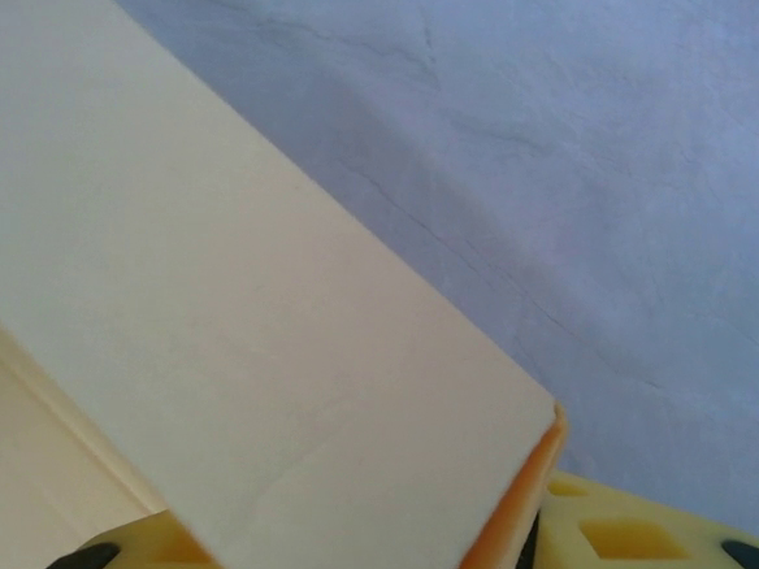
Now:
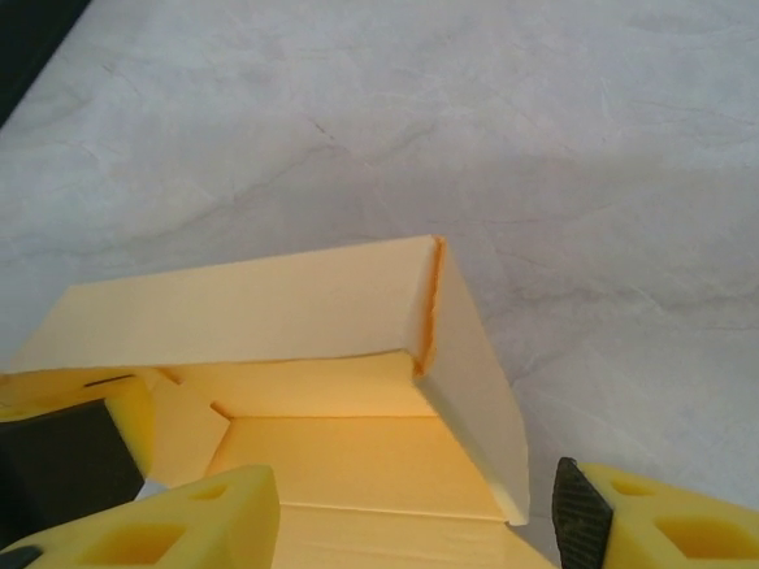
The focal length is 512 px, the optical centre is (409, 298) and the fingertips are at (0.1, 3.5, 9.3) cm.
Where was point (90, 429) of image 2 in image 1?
out of view
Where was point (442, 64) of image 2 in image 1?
[599, 95]
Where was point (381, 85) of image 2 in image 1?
[524, 57]
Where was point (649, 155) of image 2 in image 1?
[727, 368]
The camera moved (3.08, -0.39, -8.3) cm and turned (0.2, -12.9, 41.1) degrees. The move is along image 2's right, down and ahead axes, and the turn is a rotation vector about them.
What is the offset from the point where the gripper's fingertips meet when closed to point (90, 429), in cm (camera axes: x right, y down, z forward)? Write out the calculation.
In image 1: out of view, so can't triangulate
Depth by eye: about 16.4 cm
Right of the camera: about -10.4 cm
Down from the camera: about 4.3 cm
Offset = (right, down, depth) - fingertips = (-10.4, 4.3, 16.4) - (0.1, 3.5, 9.3) = (-10.5, 0.8, 7.1) cm
Between the fingers? no
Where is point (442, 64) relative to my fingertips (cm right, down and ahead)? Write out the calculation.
In image 1: (599, 95)
Lens distortion: small
Without the rotation = (599, 95) rotated by (-0.2, 12.9, -41.1) degrees = (529, -40)
Parallax in y = -40 - 64 = -104 px
Pixels from centre = -40 - 298 = -338 px
Depth = (focal length * move down - pixels from centre * move ahead) / parallax = (512 * (-0.39) - (-338) * (-8.3)) / (-104) = (-199.68 - 2805.4) / (-104) = -3005.08 / (-104) = 28.9 cm
Right of the camera = (x - centre x) * depth / focal length = (442 - 409) * 28.9 / 512 = 1.9 cm
Down from the camera = (y - centre y) * depth / focal length = (64 - 298) * 28.9 / 512 = -13.2 cm
Offset = (right, down, depth) - fingertips = (1.9, -13.2, 28.9) - (0.1, 3.5, 9.3) = (1.8, -16.7, 19.6) cm
Between the fingers? no
